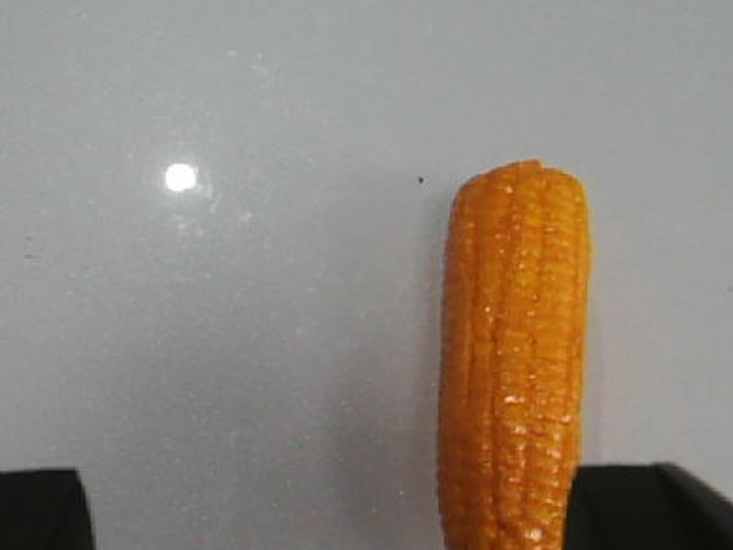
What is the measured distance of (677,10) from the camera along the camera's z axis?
36.9cm

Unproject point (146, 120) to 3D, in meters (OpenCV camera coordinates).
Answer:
(-0.082, -0.058, 0.343)

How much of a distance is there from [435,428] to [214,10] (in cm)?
18.6

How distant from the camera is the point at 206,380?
30.1cm

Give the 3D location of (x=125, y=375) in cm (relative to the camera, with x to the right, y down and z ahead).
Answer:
(-7.9, 3.3, 30.0)

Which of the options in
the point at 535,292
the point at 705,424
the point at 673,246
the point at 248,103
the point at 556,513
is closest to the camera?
the point at 556,513

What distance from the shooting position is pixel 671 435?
29.8 centimetres

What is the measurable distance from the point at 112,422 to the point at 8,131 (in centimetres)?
12.2

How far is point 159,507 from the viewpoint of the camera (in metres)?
0.283

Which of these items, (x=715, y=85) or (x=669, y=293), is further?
(x=715, y=85)

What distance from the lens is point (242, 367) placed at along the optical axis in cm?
30.3

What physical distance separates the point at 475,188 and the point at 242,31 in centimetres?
12.6

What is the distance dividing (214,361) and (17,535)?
0.691 feet

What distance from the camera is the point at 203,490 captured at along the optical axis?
28.5cm

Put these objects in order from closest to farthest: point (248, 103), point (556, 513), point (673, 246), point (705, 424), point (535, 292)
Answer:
point (556, 513), point (535, 292), point (705, 424), point (673, 246), point (248, 103)

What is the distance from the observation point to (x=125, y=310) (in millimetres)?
310

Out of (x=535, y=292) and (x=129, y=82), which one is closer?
(x=535, y=292)

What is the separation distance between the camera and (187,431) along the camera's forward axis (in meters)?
0.293

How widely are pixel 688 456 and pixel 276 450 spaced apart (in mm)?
127

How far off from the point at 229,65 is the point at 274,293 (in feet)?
0.320

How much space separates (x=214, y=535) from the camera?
28.0cm

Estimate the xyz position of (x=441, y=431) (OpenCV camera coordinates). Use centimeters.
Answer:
(2.1, 4.5, 26.8)

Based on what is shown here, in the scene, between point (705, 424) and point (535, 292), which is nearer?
point (535, 292)
